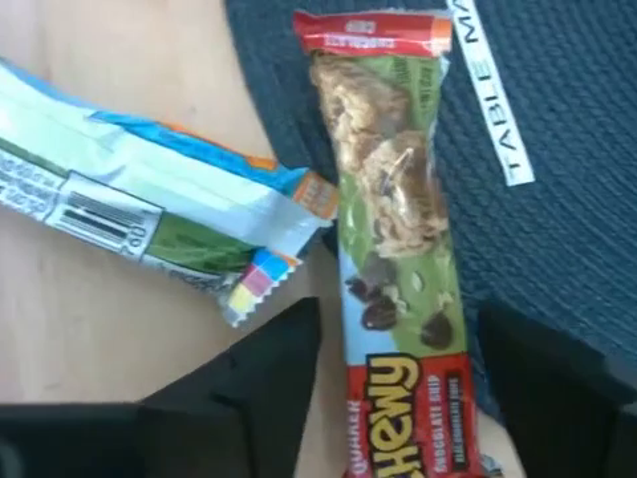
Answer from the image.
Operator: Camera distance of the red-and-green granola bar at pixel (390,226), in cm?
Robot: Approx. 8.6 centimetres.
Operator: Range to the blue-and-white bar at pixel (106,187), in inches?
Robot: Approx. 3.4 inches.
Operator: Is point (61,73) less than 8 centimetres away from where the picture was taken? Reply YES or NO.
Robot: NO.
